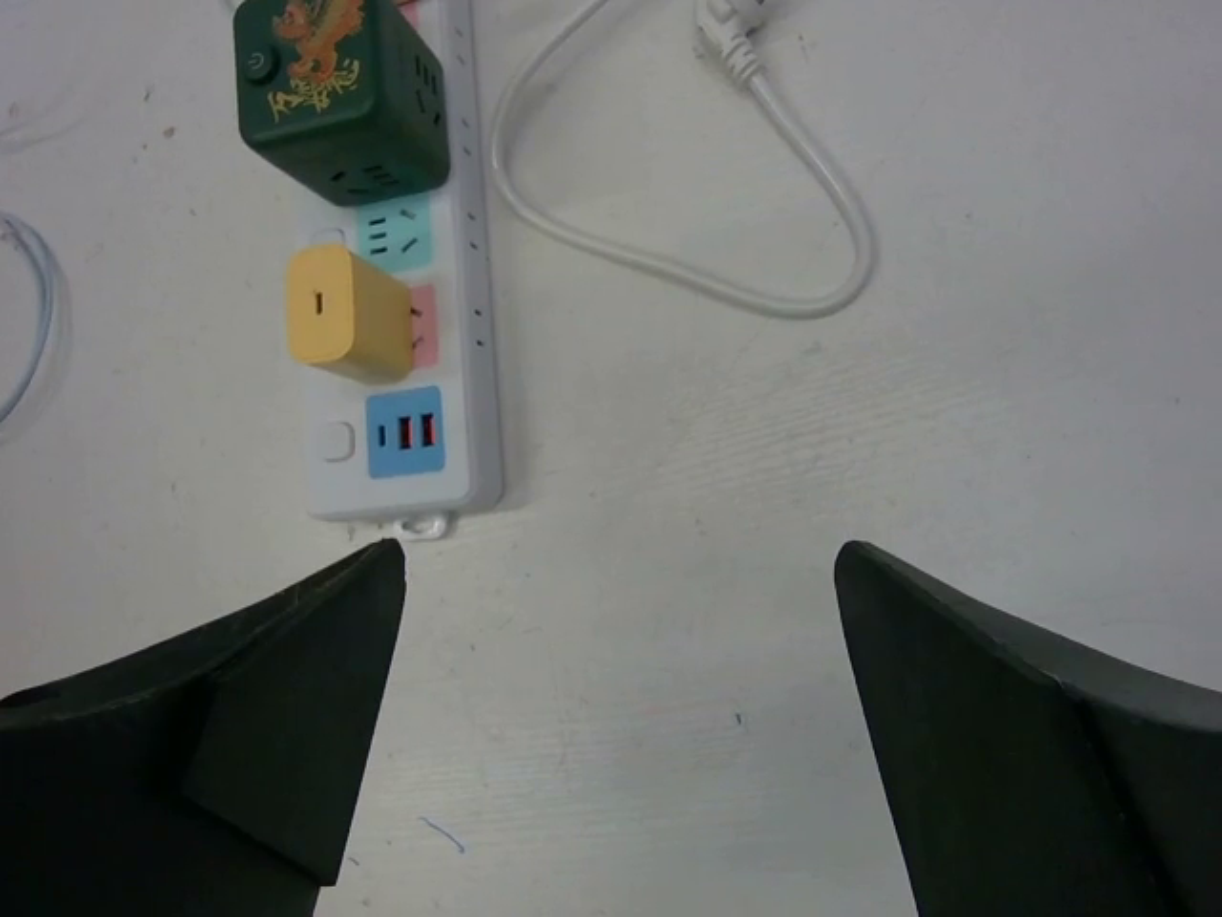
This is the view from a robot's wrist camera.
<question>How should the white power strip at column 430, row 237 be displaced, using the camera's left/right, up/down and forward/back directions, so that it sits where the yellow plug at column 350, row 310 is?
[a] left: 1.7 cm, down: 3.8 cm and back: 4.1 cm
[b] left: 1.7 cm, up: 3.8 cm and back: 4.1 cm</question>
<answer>a</answer>
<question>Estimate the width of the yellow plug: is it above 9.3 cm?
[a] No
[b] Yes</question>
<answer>a</answer>
